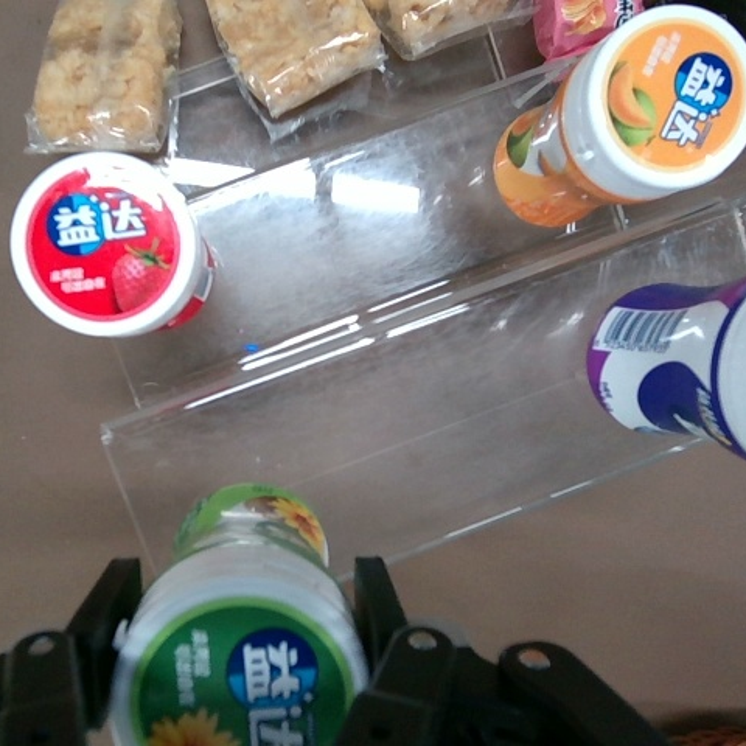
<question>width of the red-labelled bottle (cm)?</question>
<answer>5.5 cm</answer>
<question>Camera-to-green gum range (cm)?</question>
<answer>11.5 cm</answer>
